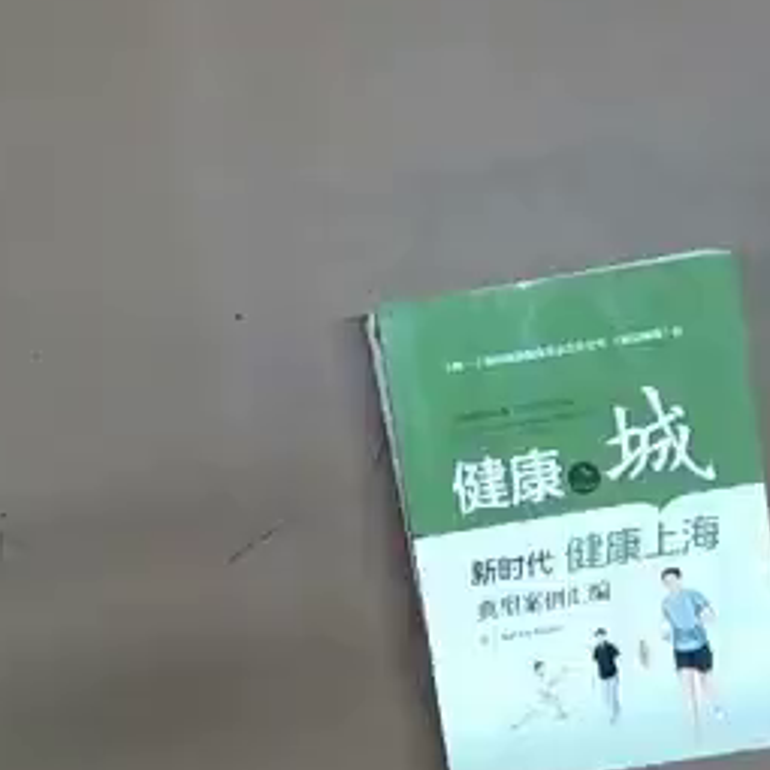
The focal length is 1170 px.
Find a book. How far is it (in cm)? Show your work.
Pixel: (569, 415)
Opposite edges: (549, 280), (622, 767)
Apparent size = √((622 - 549)² + (767 - 280)²) = 492 px
Actual size ≈ 23.8 cm
Depth = focal length · actual size / apparent size = 1170 · 23.8 / 492 = 56.6 cm
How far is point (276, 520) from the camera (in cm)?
59.7
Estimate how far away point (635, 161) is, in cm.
60.1
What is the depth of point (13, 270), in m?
0.591
